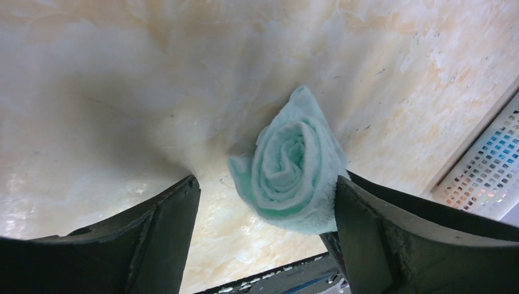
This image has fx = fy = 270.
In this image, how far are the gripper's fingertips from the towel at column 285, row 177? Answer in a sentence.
The distance from the fingertips to the towel is 1.5 centimeters.
